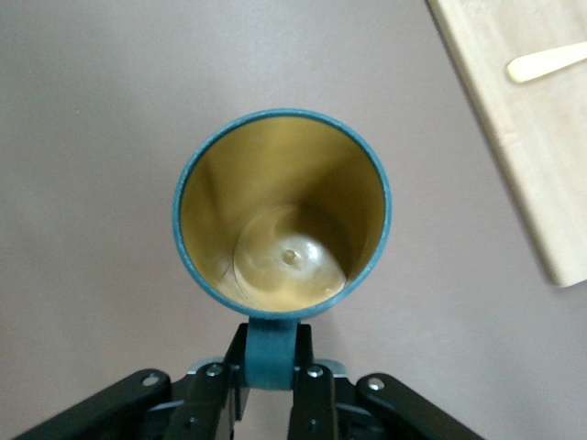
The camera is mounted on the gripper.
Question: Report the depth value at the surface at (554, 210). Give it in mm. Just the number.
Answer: 322

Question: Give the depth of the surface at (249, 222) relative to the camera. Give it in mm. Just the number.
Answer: 228

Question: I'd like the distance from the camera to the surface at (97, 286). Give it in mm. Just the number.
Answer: 326

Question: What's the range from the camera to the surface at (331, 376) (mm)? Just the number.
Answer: 117

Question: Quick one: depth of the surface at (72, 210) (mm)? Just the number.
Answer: 333

